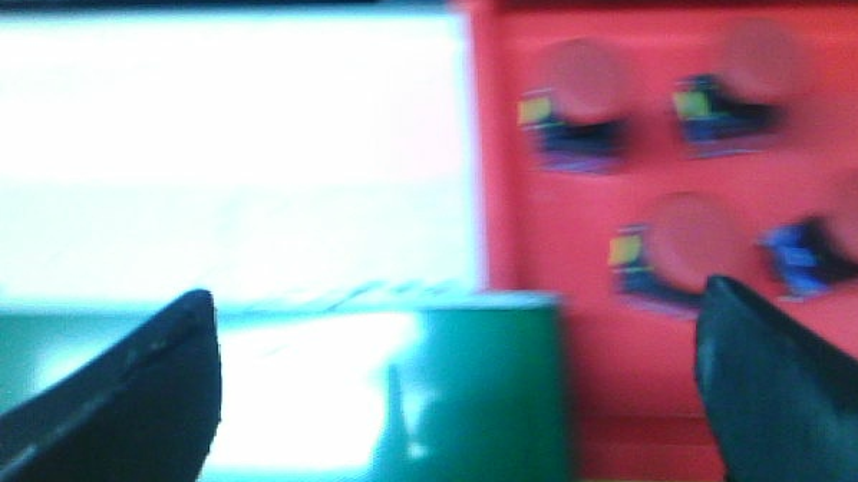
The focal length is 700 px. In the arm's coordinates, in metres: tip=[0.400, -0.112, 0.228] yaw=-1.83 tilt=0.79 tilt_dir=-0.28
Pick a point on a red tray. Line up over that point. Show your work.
Red tray: pixel (850, 9)
Going straight down, the gripper lands at: (467, 407)
Error right in the image ≈ 0.208 m
Error up in the image ≈ 0.198 m
Image right, in the arm's axes = (cos(yaw), sin(yaw)) = (cos(-1.83), sin(-1.83)) = (-0.256, -0.967)
Image up, in the arm's axes = (-sin(yaw), cos(yaw)) = (0.967, -0.256)
Move = error right × image right + error up × image up = 0.208 × (-0.256, -0.967) + 0.198 × (0.967, -0.256) = (0.138, -0.252) m
Goal = tip + move = (0.400, -0.112) + (0.138, -0.252) = (0.538, -0.364) m
Distance to move = √(0.138² + (-0.252)²) = 0.287 m
Already lined up (within 0.02 m)? 0.287 ≥ 0.02, so no
